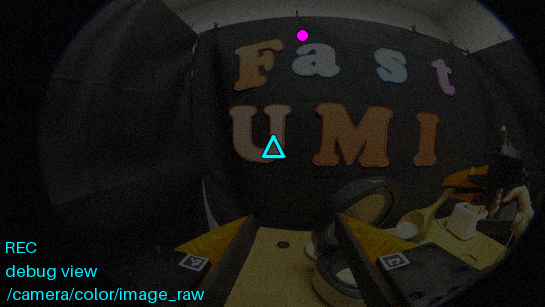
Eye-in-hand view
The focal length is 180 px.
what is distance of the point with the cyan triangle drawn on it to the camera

33.6 in

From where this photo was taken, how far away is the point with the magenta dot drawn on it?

28.7 in

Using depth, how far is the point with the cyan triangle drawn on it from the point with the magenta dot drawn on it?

28.7 in

